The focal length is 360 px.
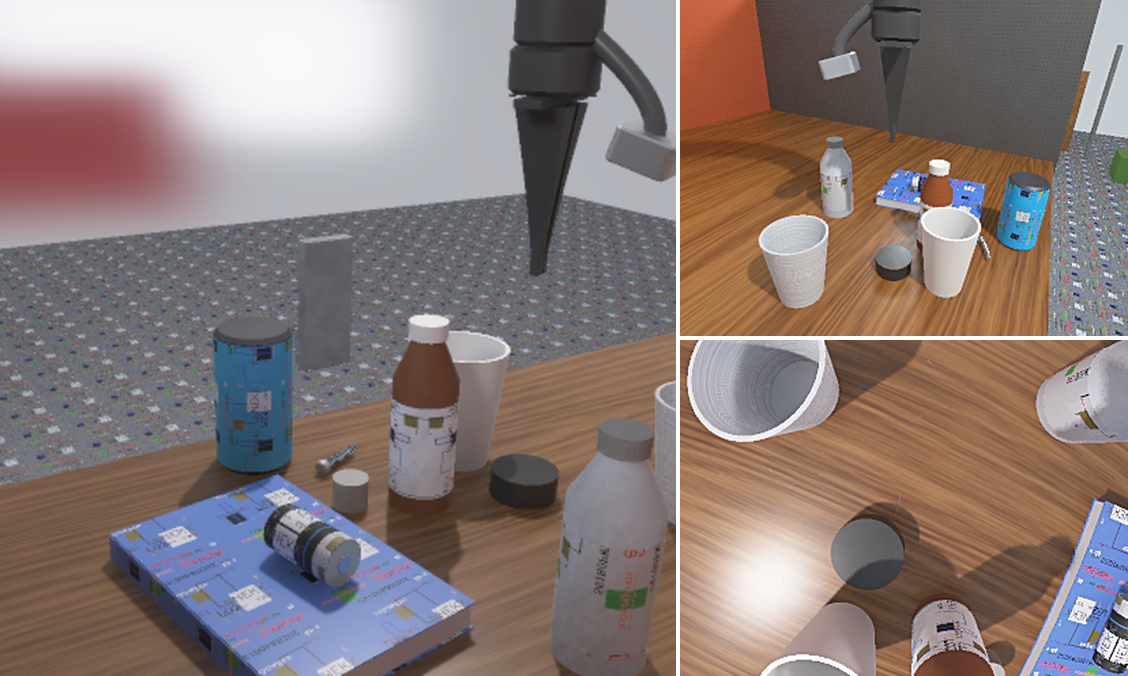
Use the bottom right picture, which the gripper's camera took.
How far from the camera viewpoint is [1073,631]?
270 mm

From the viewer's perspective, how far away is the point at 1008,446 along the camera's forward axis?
0.270 m

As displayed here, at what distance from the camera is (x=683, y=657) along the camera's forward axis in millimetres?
305

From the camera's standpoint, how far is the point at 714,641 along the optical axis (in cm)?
30.0

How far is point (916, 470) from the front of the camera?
274 mm

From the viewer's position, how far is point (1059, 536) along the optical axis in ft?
0.914

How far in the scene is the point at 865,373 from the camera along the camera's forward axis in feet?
0.868

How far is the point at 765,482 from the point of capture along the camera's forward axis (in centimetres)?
27.8

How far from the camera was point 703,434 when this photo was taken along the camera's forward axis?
0.895 ft
